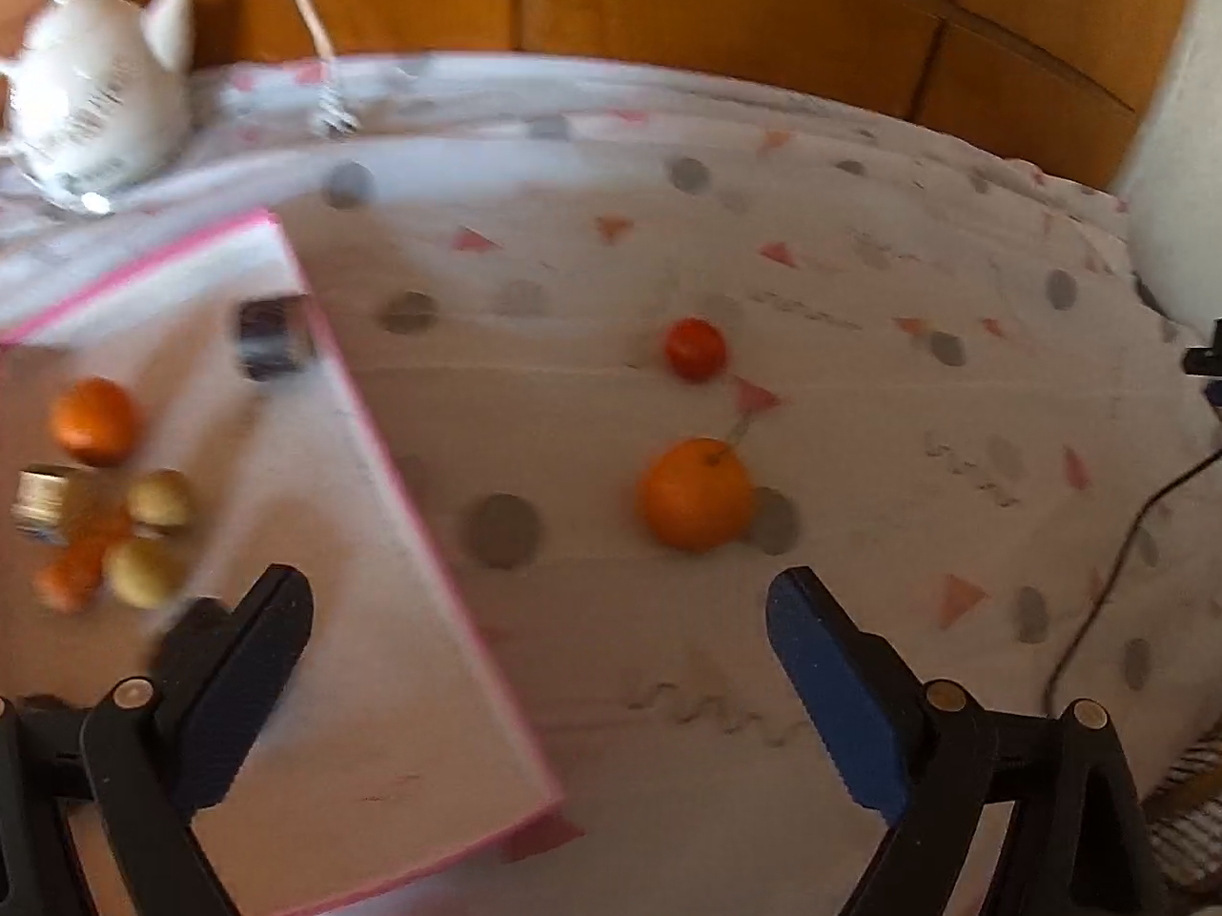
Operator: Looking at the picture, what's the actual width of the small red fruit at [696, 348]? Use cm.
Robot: 3.0
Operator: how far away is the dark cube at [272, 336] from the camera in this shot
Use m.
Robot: 0.219
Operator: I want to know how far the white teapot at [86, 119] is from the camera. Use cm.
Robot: 29.3
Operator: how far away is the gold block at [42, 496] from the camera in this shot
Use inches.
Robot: 6.6
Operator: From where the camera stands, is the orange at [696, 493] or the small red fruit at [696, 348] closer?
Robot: orange
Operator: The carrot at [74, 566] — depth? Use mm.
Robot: 163
